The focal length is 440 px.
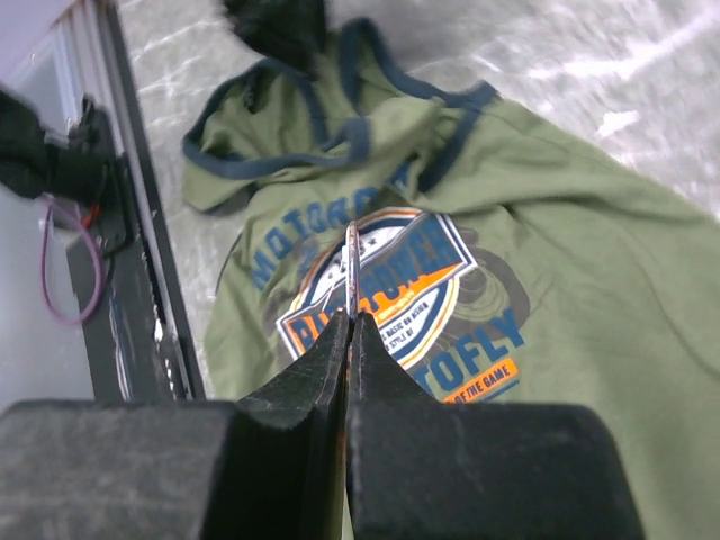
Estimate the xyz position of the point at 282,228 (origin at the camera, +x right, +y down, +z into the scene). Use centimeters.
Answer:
(-7.4, -3.3, 38.0)

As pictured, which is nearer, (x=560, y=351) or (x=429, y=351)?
(x=560, y=351)

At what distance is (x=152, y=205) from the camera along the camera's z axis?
0.505 metres

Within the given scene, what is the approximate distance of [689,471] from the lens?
0.858 ft

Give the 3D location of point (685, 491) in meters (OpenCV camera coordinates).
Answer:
(0.189, 0.133, 0.261)

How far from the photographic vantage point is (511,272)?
320 millimetres

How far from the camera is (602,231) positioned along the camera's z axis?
0.973 ft

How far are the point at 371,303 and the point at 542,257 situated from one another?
5.34 inches

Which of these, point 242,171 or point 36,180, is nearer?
point 242,171

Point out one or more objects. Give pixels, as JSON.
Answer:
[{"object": "brooch", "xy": [351, 264]}]

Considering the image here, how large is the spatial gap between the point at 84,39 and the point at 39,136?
0.794 feet

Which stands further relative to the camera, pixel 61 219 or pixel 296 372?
pixel 61 219

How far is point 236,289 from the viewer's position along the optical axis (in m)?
0.405

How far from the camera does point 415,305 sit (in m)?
0.348

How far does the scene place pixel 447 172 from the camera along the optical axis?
13.45 inches

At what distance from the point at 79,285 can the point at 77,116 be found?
235 mm

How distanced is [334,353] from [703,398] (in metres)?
0.269

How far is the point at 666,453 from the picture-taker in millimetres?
267
